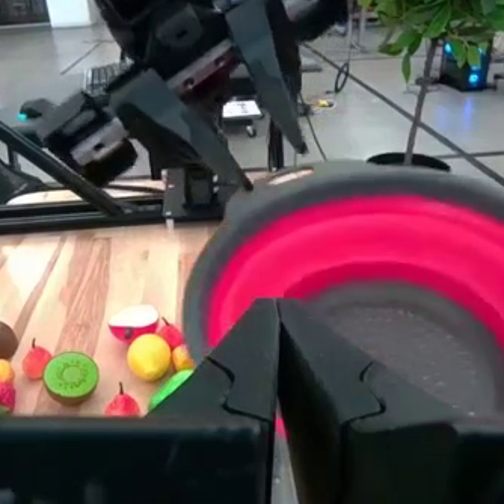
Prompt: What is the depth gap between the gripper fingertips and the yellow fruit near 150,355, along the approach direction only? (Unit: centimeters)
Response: 31.2 centimeters.

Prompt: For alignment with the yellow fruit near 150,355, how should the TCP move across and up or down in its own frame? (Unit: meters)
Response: Left 0.090 meters / down 0.222 meters.

